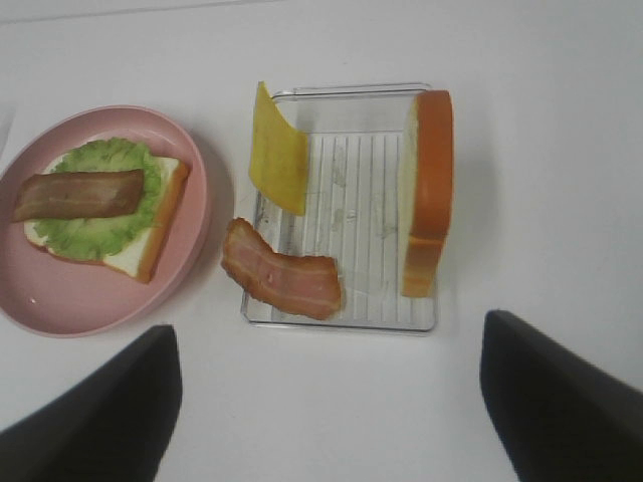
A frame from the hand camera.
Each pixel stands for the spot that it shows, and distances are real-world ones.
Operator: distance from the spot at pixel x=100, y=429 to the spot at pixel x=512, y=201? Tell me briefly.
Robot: About 36.7 cm.
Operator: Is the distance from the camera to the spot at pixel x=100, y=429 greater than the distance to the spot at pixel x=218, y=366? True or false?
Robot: false
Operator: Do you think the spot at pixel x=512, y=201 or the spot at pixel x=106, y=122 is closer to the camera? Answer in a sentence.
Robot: The spot at pixel x=512, y=201 sits closer.
